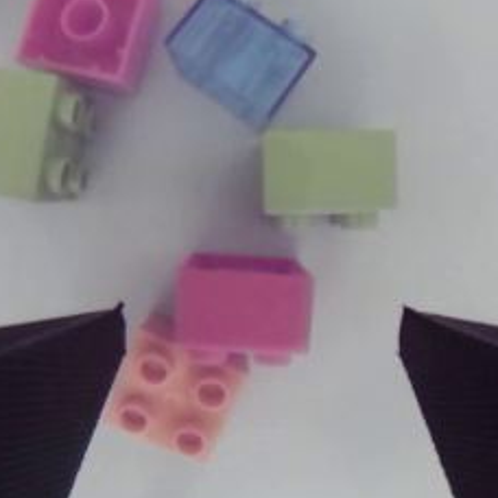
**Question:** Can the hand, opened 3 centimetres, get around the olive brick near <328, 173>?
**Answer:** yep

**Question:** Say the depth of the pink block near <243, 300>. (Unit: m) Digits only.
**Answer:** 0.111

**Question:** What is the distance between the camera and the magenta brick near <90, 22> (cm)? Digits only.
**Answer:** 12.5

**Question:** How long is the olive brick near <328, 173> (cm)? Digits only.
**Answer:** 3.1

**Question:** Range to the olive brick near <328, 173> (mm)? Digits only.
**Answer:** 113

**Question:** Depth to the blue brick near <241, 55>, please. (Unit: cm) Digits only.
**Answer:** 11.4

